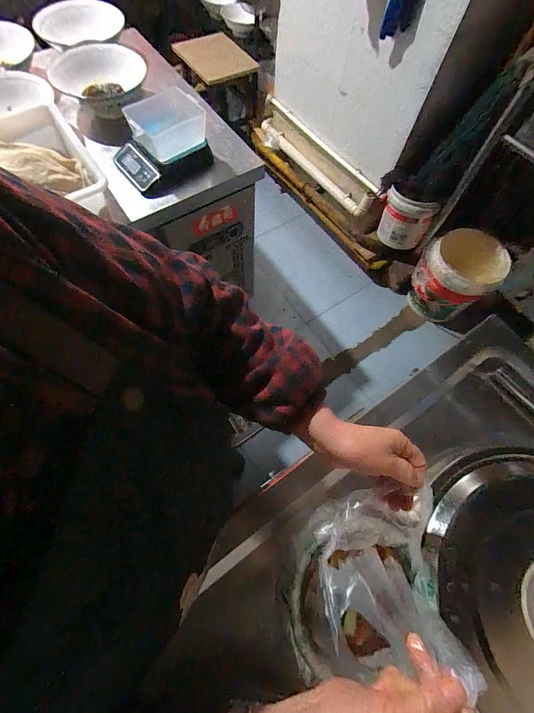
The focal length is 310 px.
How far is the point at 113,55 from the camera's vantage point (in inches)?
34.06

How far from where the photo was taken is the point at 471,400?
562 mm

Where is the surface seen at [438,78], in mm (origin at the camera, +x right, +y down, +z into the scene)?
(543, -879, 970)

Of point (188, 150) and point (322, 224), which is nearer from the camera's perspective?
point (188, 150)

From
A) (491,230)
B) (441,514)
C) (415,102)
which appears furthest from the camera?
(491,230)

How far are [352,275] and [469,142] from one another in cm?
68.5

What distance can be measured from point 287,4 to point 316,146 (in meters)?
0.539

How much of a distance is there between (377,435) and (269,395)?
120 mm

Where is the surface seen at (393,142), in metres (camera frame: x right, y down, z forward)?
(0.502, -0.847, 1.214)

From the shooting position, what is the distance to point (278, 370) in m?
0.311

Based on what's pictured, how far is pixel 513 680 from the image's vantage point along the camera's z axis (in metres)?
0.375

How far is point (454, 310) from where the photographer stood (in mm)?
1415

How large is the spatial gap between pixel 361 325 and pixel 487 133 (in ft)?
2.693

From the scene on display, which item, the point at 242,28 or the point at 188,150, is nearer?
the point at 188,150

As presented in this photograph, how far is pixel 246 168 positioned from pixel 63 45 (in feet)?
2.189

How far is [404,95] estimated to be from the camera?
1078 mm

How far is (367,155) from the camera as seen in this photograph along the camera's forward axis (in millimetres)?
1315

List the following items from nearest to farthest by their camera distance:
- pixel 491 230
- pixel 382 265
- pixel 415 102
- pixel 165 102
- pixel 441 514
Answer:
pixel 441 514, pixel 165 102, pixel 415 102, pixel 491 230, pixel 382 265

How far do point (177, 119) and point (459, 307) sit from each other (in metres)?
1.331

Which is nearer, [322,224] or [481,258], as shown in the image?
[481,258]

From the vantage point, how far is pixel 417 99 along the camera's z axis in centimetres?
106.1

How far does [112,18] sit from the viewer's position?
0.910 meters

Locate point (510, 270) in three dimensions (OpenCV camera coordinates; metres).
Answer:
(1.003, -0.354, 1.263)
